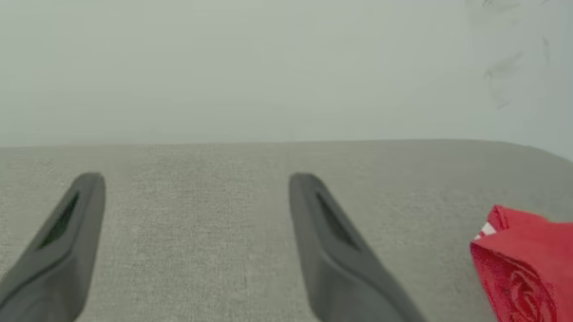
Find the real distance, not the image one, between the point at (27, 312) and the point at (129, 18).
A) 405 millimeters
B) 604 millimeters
B
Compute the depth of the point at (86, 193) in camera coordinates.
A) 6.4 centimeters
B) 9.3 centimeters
B
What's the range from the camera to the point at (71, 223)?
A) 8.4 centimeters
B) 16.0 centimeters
A
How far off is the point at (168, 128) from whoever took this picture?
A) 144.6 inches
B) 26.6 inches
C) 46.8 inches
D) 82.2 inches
B
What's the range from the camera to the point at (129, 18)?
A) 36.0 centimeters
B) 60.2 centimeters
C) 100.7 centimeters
B
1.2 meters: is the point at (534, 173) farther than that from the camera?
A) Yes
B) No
B
